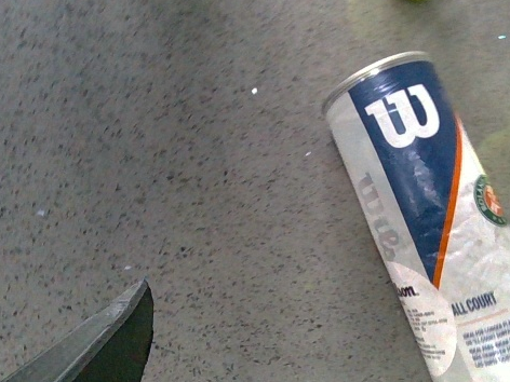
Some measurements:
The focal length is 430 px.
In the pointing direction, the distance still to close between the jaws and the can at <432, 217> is 11.6cm.
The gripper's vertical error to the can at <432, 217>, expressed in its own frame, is 5.2cm down.
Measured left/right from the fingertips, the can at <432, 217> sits 6.6cm to the right.
